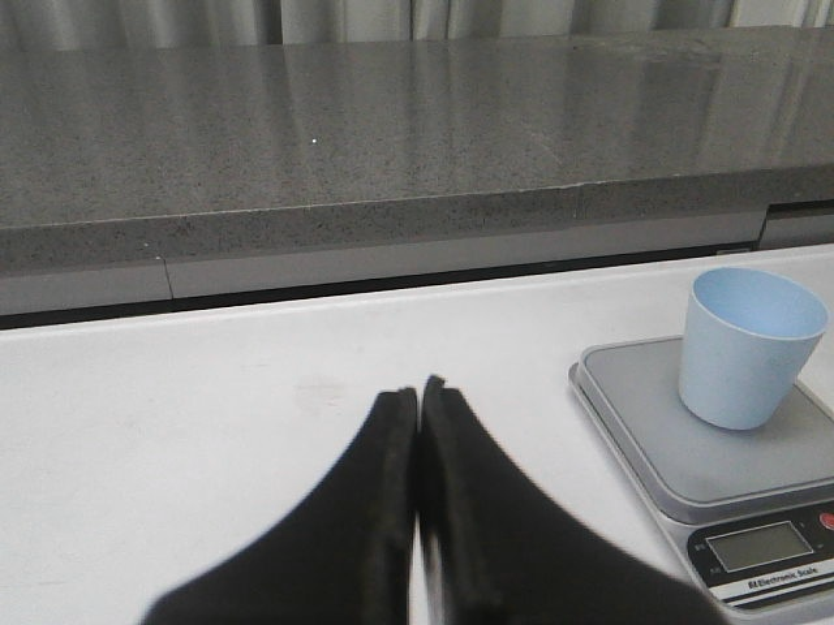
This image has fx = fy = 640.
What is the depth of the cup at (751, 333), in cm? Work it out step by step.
Real size ≈ 9.9 cm
Opposite edges: (728, 427), (767, 272)
Size in pixels = sqrt((767 - 728)^2 + (427 - 272)^2) = 160 px
Depth = focal length * real size / size in pixels = 640 * 9.9 / 160 = 39.6 cm
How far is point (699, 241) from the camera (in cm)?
66.1
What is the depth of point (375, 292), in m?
0.618
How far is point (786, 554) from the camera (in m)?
0.351
